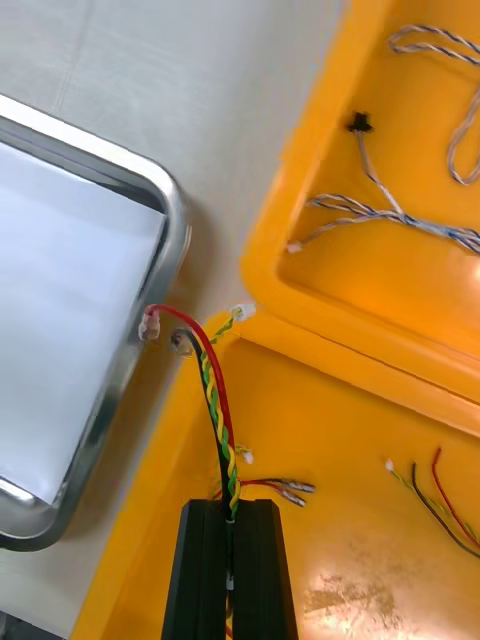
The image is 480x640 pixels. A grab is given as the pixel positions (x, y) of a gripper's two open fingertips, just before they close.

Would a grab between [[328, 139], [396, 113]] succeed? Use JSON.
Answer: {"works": false, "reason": "slips"}

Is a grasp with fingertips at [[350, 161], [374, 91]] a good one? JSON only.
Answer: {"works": true}

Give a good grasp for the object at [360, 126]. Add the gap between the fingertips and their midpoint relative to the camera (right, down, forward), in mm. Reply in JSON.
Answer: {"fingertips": [[350, 152], [369, 98]], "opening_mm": 32, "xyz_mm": [75, -114, 230]}

